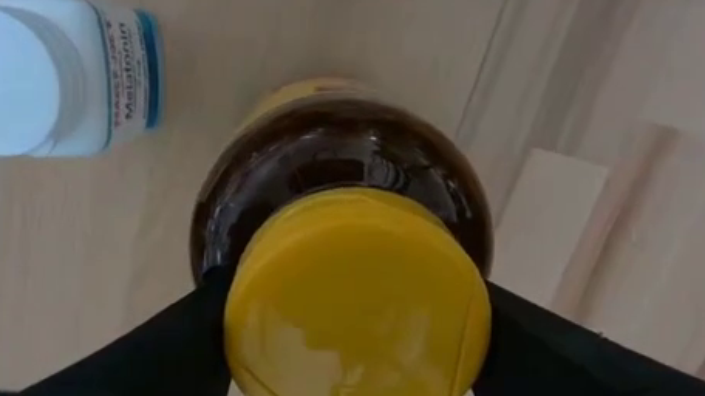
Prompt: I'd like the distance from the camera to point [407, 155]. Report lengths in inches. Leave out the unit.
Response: 4.3

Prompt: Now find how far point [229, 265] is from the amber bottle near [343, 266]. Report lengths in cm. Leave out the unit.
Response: 3.8

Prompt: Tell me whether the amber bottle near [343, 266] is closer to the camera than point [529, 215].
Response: Yes.

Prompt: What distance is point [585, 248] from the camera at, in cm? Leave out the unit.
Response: 27.5

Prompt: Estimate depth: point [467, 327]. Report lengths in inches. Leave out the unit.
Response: 3.3

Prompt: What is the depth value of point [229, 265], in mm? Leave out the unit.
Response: 106

